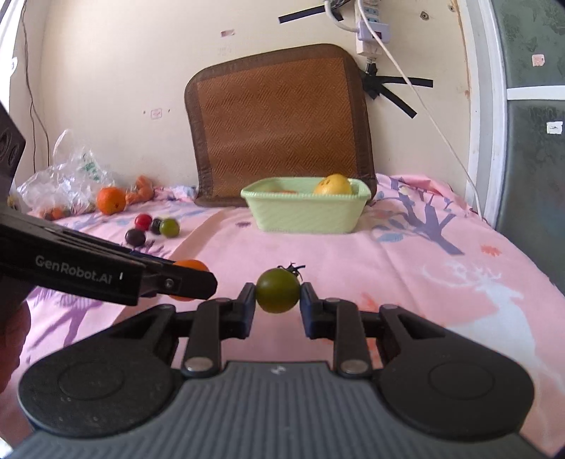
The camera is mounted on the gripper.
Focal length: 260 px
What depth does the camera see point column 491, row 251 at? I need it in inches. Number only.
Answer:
9.8
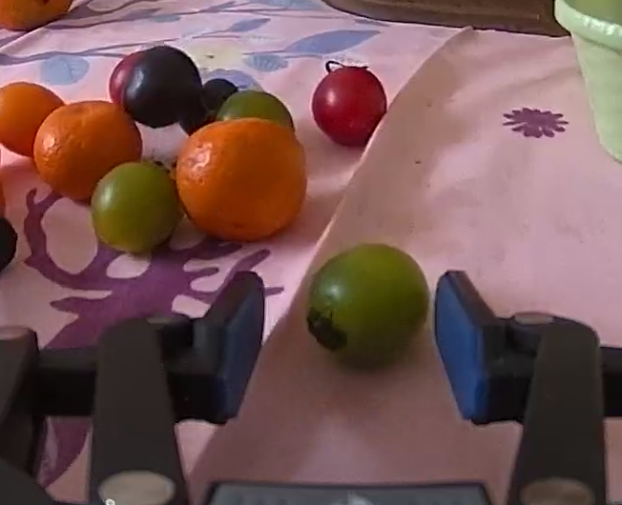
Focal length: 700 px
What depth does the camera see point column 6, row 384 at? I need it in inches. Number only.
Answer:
3.1
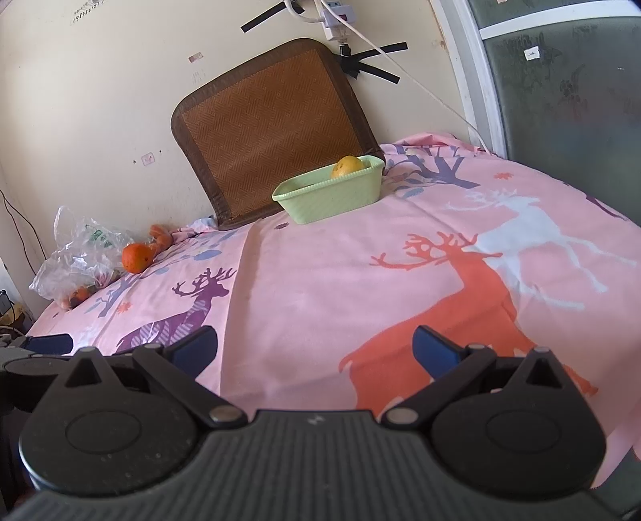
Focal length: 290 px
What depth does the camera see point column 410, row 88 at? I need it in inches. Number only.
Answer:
22.5
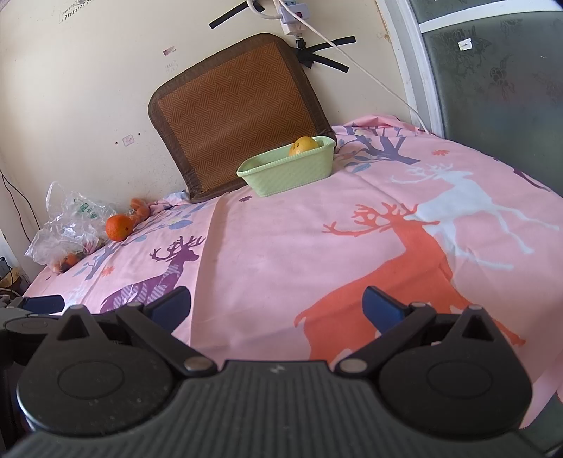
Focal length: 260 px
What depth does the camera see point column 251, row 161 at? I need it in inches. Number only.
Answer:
21.6
